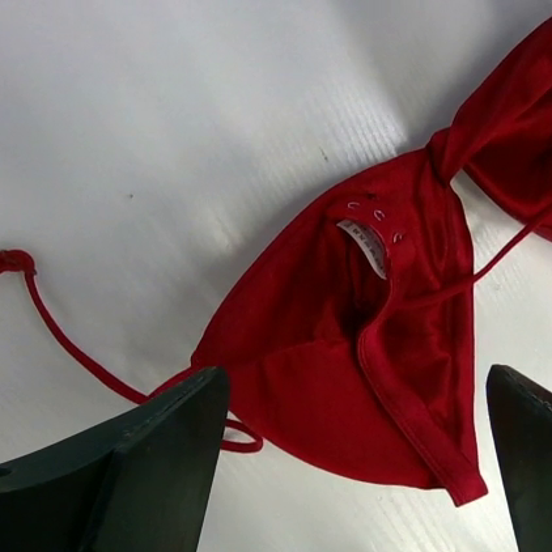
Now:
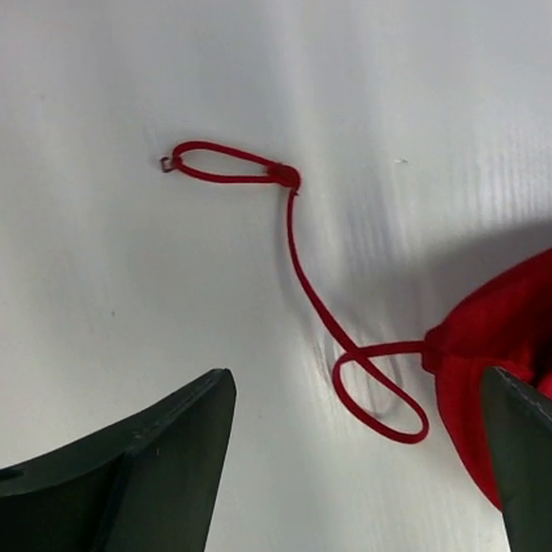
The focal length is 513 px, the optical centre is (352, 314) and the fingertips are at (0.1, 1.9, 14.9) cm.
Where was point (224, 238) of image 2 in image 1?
out of view
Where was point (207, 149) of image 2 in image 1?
out of view
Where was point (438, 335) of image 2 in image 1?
[209, 351]
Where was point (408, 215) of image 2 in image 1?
[163, 243]
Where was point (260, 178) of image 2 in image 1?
out of view
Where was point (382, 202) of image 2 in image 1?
[129, 243]
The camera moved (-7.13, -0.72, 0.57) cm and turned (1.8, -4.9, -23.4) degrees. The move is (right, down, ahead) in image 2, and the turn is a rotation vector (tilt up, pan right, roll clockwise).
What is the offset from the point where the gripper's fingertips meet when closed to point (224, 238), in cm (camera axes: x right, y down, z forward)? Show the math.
In image 1: out of view, so can't triangulate
Estimated depth ≈ 21.0 cm
Right of the camera = (x - centre x) × depth / focal length = (224 - 352) × 21.0 / 513 = -5.2 cm
Down from the camera = (y - centre y) × depth / focal length = (238 - 314) × 21.0 / 513 = -3.1 cm
From the fingertips = (right, down, depth) - fingertips = (-5.2, -3.1, 21.0) - (0.1, 1.9, 14.9) = (-5.3, -5.0, 6.1) cm
Would the fingertips close on that exact spot? no
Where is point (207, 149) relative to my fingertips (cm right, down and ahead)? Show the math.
In image 1: out of view, so can't triangulate
Estimated depth ≈ 20.0 cm
Right of the camera = (x - centre x) × depth / focal length = (207 - 352) × 20.0 / 513 = -5.7 cm
Down from the camera = (y - centre y) × depth / focal length = (149 - 314) × 20.0 / 513 = -6.4 cm
From the fingertips = (right, down, depth) - fingertips = (-5.7, -6.4, 20.0) - (0.1, 1.9, 14.9) = (-5.8, -8.3, 5.1) cm
Would the fingertips close on that exact spot? no
